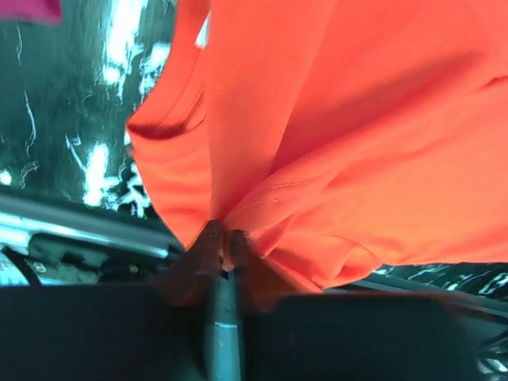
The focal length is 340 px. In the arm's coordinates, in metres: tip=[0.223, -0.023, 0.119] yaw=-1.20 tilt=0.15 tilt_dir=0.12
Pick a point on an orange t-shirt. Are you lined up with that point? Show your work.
Orange t-shirt: at (335, 125)
Spot straight below the gripper: (222, 106)
Gap right in the image ≈ 0.071 m
Gap up in the image ≈ -0.002 m
Image right, in the arm's axes = (cos(yaw), sin(yaw)) = (cos(-1.20), sin(-1.20)) = (0.362, -0.932)
Image up, in the arm's axes = (-sin(yaw), cos(yaw)) = (0.932, 0.362)
Move = gap right * image right + gap up * image up = 0.071 * (0.362, -0.932) + (-0.002) * (0.932, 0.362) = (0.024, -0.067) m
Goal = tip + move = (0.223, -0.023) + (0.024, -0.067) = (0.247, -0.090) m
Distance to move = sqrt(0.024^2 + (-0.067)^2) = 0.071 m
Lined up (within 0.02 m)? 0.071 >= 0.02, so no
